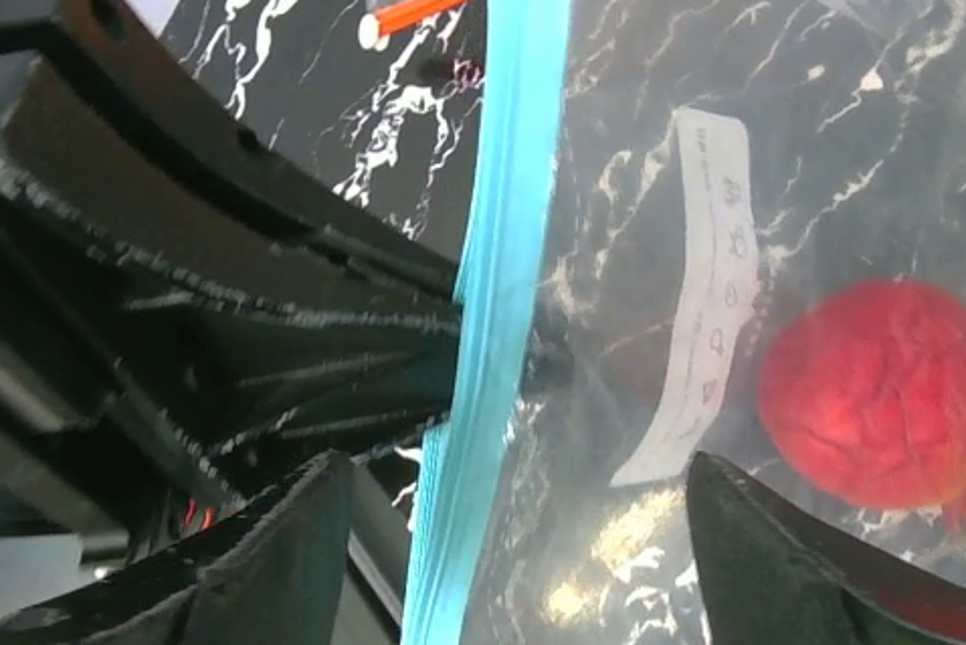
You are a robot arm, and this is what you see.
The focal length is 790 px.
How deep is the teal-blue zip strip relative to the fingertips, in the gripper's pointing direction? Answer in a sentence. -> It's 1.3 inches.
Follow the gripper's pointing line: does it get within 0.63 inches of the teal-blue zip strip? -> no
